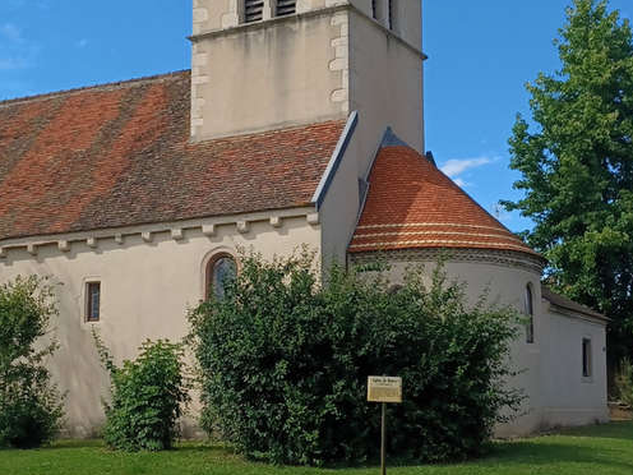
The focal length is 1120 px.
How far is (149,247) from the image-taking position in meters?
26.8

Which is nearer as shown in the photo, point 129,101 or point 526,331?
point 526,331

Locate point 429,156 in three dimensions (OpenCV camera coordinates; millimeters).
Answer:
(3214, -2309, 31589)

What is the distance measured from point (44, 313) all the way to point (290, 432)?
7574 mm

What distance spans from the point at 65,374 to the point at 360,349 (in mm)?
10317

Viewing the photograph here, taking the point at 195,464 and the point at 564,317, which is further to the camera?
the point at 564,317

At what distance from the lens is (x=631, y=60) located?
3775 centimetres

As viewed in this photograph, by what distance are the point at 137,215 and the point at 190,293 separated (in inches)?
98.5

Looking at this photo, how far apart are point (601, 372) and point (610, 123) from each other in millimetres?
8735

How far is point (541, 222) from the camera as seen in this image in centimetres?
3891

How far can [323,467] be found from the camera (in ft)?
64.9

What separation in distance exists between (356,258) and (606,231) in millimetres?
13468

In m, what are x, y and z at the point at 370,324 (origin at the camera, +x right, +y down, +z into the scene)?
(1.00, 1.59, 20.48)

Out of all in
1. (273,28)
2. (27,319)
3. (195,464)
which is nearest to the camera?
(195,464)

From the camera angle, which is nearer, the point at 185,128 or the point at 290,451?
the point at 290,451

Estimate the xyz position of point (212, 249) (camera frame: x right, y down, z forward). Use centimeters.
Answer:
(-241, 27, 2601)

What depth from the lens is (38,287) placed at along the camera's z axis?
2821cm

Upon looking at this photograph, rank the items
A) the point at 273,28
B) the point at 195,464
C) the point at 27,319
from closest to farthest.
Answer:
the point at 195,464
the point at 27,319
the point at 273,28

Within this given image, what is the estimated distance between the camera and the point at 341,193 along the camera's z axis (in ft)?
85.4

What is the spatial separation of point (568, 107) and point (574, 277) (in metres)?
5.84

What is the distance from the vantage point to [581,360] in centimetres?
3206

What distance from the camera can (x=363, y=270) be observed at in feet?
71.2

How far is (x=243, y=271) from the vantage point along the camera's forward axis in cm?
2199
